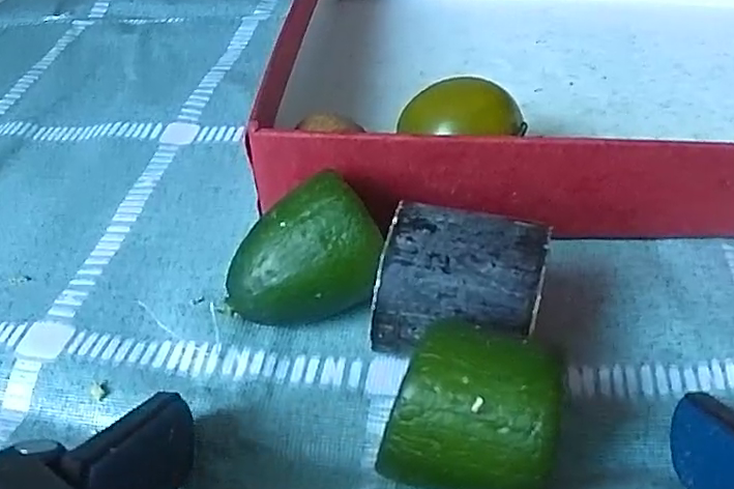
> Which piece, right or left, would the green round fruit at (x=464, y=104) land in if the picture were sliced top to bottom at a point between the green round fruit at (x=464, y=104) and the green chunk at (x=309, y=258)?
Right.
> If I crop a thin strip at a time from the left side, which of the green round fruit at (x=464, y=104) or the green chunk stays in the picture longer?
The green round fruit.
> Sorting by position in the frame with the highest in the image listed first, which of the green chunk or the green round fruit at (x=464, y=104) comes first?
The green round fruit.
